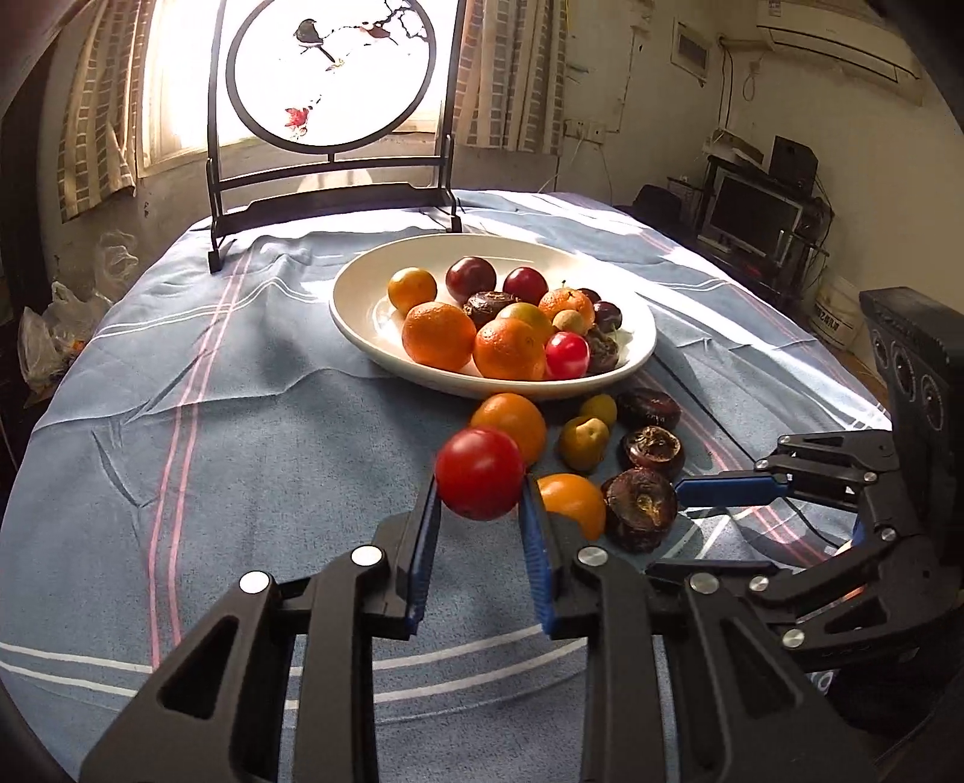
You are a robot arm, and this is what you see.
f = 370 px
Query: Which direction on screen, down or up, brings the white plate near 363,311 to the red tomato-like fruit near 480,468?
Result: down
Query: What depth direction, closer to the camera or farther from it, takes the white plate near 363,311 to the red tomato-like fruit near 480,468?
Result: closer
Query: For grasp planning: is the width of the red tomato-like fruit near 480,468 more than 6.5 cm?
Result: Nope.
